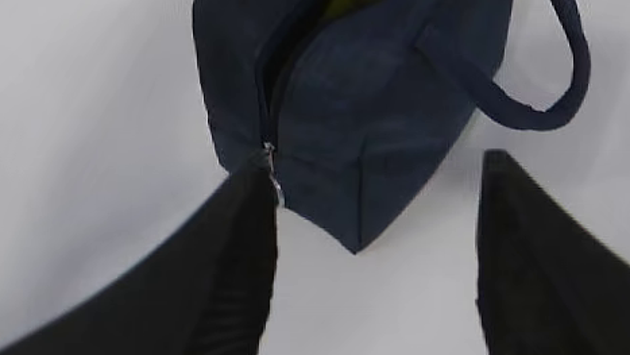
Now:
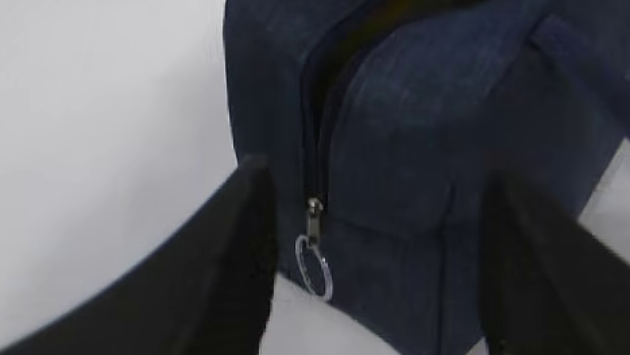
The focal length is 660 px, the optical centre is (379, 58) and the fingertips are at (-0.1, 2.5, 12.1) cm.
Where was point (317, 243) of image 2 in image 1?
[271, 172]
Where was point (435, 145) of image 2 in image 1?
[351, 115]
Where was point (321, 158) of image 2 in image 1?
[273, 120]
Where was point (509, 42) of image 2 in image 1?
[399, 47]
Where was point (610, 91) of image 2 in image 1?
[468, 80]
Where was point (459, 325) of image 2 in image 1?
[373, 219]
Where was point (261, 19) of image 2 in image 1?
[221, 23]
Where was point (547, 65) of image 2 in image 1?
[425, 61]
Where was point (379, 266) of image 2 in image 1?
[318, 185]
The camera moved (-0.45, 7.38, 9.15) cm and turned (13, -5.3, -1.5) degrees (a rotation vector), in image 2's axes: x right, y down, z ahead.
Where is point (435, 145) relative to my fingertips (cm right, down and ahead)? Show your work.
Match in image 1: (351, 115)
Lens distortion: small
With the camera's turn undone = (351, 115) rotated by (-13, 5.3, 1.5) degrees = (409, 272)
Parallax in y = 272 - 145 = 127 px
Pixels from centre = 272 - 58 = 214 px
Depth = (focal length · move down - pixels from centre · move ahead) / parallax = (660 · 7.38 - 214 · 9.15) / 127 = (4870.8 - 1958.1) / 127 = 2912.7 / 127 = 22.9 cm
Right of the camera = (x - centre x) · depth / focal length = (435 - 379) · 22.9 / 660 = 1.9 cm
Down from the camera = (y - centre y) · depth / focal length = (145 - 58) · 22.9 / 660 = 3.0 cm
Offset = (right, down, depth) - fingertips = (1.9, 3.0, 22.9) - (-0.1, 2.5, 12.1) = (2.0, 0.5, 10.8) cm
Between the fingers? no
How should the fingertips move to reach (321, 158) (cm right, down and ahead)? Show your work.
Match in image 1: (273, 120)
Lens distortion: small
With the camera's turn undone = (273, 120) rotated by (-13, 5.3, 1.5) degrees = (328, 273)
Parallax in y = 273 - 158 = 115 px
Pixels from centre = 273 - 58 = 215 px
Depth = (focal length · move down - pixels from centre · move ahead) / parallax = (660 · 7.38 - 215 · 9.15) / 115 = (4870.8 - 1967.25) / 115 = 2903.55 / 115 = 25.2 cm
Right of the camera = (x - centre x) · depth / focal length = (321 - 379) · 25.2 / 660 = -2.2 cm
Down from the camera = (y - centre y) · depth / focal length = (158 - 58) · 25.2 / 660 = 3.8 cm
Offset = (right, down, depth) - fingertips = (-2.2, 3.8, 25.2) - (-0.1, 2.5, 12.1) = (-2.1, 1.3, 13.1) cm
Between the fingers? no
